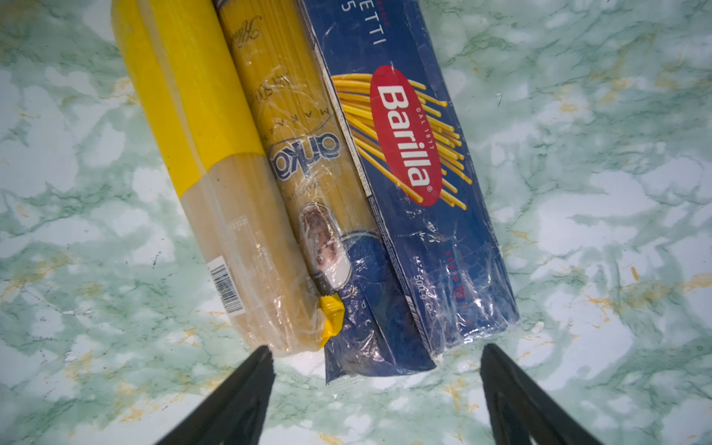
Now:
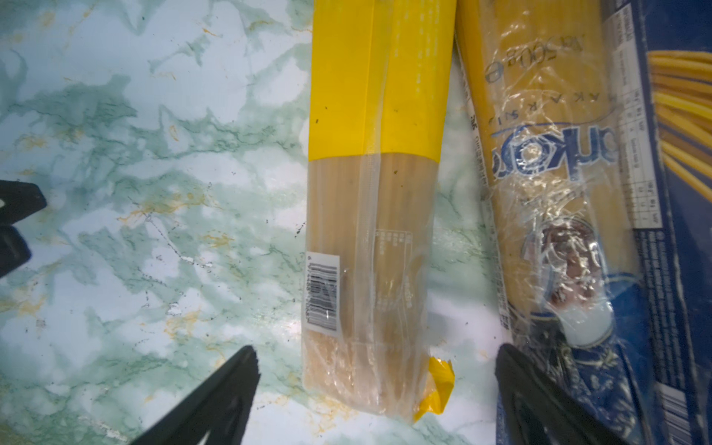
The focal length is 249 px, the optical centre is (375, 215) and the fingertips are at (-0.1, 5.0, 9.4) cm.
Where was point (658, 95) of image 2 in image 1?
[343, 106]
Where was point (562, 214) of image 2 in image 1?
[308, 202]
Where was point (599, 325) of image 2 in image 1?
[344, 270]
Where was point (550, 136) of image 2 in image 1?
[286, 150]
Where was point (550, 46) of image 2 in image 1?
[267, 86]
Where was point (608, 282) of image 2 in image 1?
[343, 240]
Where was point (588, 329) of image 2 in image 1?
[339, 276]
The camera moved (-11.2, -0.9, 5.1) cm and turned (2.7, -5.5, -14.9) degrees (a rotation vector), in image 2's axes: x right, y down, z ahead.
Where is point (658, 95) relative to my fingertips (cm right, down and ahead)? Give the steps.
Match in image 1: (343, 106)
Lens distortion: small
Corrected for the turn = (343, 106) rotated by (-2.7, 5.5, 14.9) degrees = (394, 118)
Parallax in x = 394 - 658 = -264 px
Pixels from centre = 394 - 375 = 19 px
Depth = (focal length × move right - pixels from centre × move ahead) / parallax = (249 × (-11.2) - 19 × 5.1) / (-264) = (-2788.8 - 96.9) / (-264) = -2885.7 / (-264) = 10.9 cm
Right of the camera ≈ 12.4 cm
Down from the camera ≈ -5.0 cm
Offset = (right, down, depth) - fingertips = (12.4, -5.0, 10.9) - (-0.1, 5.0, 9.4) = (12.5, -10.0, 1.5) cm
If I closed now, would that point be between the fingertips? no
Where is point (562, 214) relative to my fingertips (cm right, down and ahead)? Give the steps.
Match in image 1: (308, 202)
Lens distortion: small
Corrected for the turn = (308, 202) rotated by (-2.7, 5.5, 14.9) degrees = (337, 200)
Parallax in x = 337 - 562 = -225 px
Pixels from centre = 337 - 375 = -38 px
Depth = (focal length × move right - pixels from centre × move ahead) / parallax = (249 × (-11.2) - (-38) × 5.1) / (-225) = (-2788.8 - (-193.8)) / (-225) = -2595 / (-225) = 11.5 cm
Right of the camera = (x - centre x) × depth / focal length = (562 - 375) × 11.5 / 249 = 8.6 cm
Down from the camera = (y - centre y) × depth / focal length = (214 - 215) × 11.5 / 249 = 0.0 cm
Offset = (right, down, depth) - fingertips = (8.6, 0.0, 11.5) - (-0.1, 5.0, 9.4) = (8.7, -5.0, 2.1) cm
If I closed now, would that point be between the fingertips? no
